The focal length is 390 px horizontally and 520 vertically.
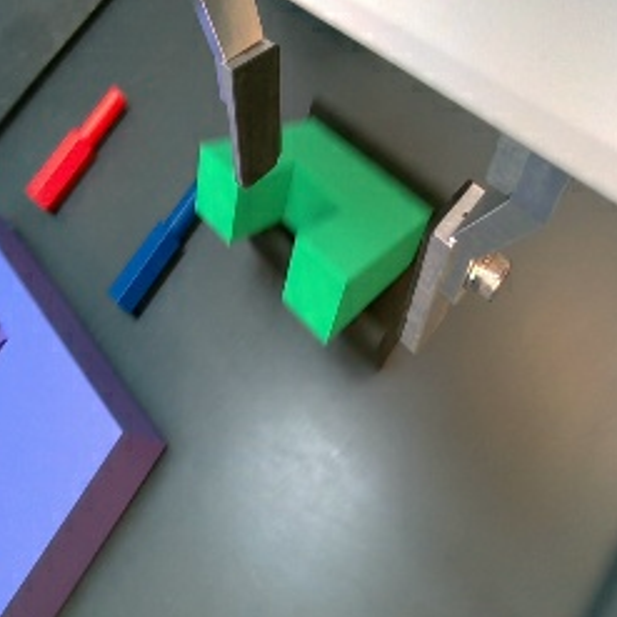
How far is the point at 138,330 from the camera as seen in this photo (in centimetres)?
29.4

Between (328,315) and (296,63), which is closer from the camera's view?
(328,315)

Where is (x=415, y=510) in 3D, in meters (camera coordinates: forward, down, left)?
(0.231, 0.090, -0.064)

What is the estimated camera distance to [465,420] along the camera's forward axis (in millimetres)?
239

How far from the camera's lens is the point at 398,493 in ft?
0.771

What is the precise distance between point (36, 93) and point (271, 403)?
13.62 inches

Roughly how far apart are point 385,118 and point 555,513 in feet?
0.757

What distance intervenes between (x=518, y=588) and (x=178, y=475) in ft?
0.690

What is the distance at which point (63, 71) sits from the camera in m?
0.388

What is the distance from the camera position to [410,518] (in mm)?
230

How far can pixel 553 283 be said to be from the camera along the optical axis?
252mm

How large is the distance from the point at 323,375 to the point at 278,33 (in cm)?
23.9

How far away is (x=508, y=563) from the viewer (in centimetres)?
21.6

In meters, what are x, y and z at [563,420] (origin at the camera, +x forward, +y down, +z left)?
(0.230, 0.050, -0.151)

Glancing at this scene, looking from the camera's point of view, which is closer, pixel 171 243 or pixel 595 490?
pixel 595 490

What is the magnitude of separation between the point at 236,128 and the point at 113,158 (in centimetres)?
24.6

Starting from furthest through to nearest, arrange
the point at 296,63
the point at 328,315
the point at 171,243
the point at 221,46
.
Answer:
the point at 296,63
the point at 171,243
the point at 328,315
the point at 221,46

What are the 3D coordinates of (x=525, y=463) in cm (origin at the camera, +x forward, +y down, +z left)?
(22.8, 6.8, -12.7)

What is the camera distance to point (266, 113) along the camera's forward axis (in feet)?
0.512

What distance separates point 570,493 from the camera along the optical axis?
22.0 centimetres

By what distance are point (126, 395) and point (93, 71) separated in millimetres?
262

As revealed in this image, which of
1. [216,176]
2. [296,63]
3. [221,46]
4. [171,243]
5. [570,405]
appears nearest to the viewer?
[221,46]

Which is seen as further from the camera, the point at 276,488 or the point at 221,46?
the point at 276,488
